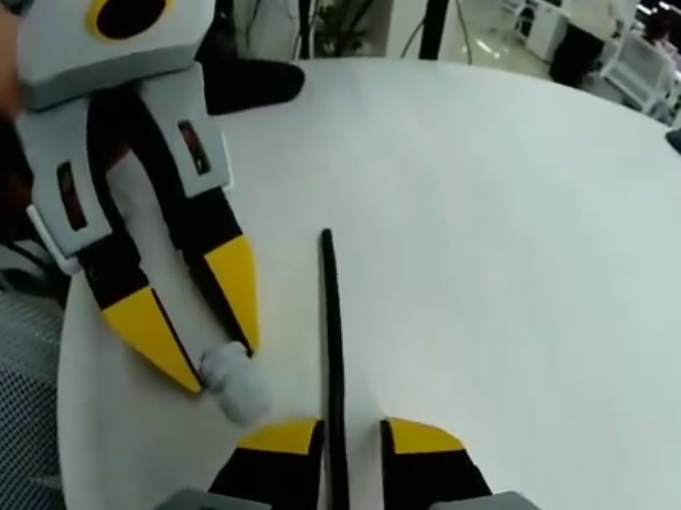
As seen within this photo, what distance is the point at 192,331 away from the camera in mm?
141

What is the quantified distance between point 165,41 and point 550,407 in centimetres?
23.3

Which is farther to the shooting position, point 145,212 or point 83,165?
point 145,212

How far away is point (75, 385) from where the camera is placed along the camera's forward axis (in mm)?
116

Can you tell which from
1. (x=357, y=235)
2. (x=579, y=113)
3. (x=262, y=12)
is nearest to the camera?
(x=357, y=235)

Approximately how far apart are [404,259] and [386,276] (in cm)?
1.5

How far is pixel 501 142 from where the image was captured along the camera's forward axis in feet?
0.809

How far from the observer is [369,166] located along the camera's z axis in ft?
0.696

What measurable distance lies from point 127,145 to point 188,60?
0.052m

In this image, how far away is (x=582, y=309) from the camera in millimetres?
157

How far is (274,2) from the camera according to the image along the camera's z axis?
1139 mm

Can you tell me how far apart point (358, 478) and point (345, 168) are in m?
0.180

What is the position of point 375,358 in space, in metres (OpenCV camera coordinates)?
(0.016, 0.046, 0.139)

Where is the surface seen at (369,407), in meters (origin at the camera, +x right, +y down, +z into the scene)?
(0.012, 0.065, 0.127)

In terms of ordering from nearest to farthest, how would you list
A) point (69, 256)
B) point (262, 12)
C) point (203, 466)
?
point (69, 256)
point (203, 466)
point (262, 12)

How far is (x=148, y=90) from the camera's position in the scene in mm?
107

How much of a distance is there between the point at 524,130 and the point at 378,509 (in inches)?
12.92

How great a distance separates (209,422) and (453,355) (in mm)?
115

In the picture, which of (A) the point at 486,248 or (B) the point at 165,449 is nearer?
(B) the point at 165,449

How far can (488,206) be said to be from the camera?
198 mm

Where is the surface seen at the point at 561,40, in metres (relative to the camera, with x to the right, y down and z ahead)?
(2.361, -2.330, 2.261)

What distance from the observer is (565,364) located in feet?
0.451
